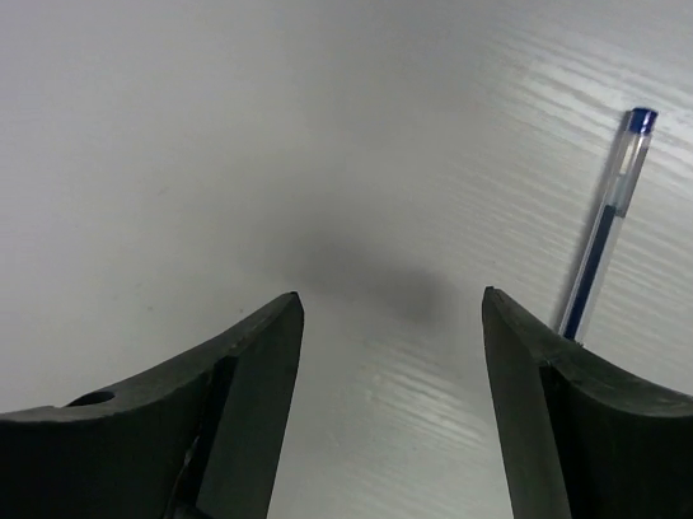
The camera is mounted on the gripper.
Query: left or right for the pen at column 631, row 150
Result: Easy: right.
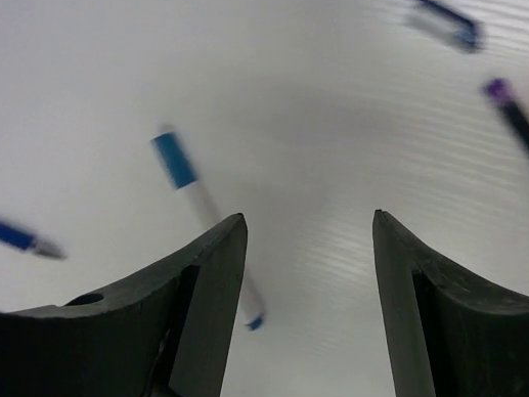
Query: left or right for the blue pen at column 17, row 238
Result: Easy: left.
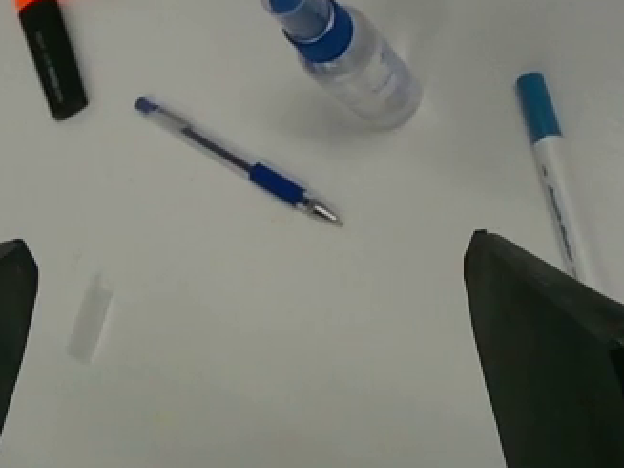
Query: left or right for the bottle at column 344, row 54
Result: Easy: right.
